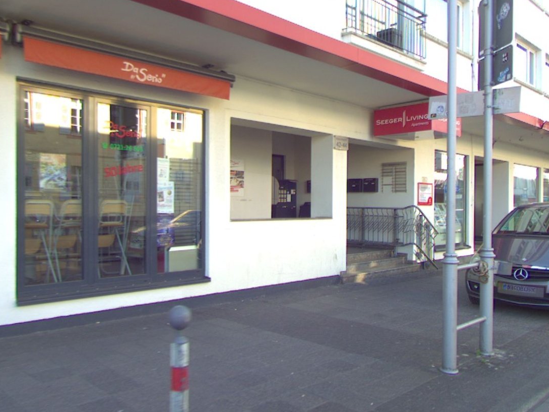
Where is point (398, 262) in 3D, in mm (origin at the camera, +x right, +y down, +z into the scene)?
(2677, 1187, 11153)

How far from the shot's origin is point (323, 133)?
9479mm

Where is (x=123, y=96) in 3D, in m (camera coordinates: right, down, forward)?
(-1.91, -1.32, 6.24)

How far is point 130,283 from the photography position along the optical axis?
632 cm

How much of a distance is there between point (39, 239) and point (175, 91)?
2.55 m

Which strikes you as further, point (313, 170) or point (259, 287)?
point (313, 170)

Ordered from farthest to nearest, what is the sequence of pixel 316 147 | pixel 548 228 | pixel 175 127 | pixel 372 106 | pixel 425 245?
1. pixel 425 245
2. pixel 372 106
3. pixel 316 147
4. pixel 548 228
5. pixel 175 127

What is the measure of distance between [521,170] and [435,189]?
8.25 metres

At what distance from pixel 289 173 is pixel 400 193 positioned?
3.25 metres

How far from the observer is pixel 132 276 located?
20.9ft

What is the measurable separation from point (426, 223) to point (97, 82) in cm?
817

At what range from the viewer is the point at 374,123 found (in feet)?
33.4

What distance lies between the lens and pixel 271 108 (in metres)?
8.11

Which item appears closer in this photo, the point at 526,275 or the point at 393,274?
the point at 526,275

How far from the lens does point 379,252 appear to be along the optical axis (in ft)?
37.3

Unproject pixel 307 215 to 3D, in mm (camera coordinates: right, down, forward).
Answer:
(569, 151, 8944)

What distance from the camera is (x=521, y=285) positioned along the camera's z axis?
23.0ft

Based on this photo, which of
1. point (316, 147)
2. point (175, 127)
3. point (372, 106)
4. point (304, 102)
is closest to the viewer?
point (175, 127)

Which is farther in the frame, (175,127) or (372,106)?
(372,106)

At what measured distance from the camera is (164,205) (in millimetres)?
6787

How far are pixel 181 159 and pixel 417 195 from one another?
6447 millimetres

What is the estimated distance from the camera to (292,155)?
45.7 ft

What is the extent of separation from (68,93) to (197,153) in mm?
2083
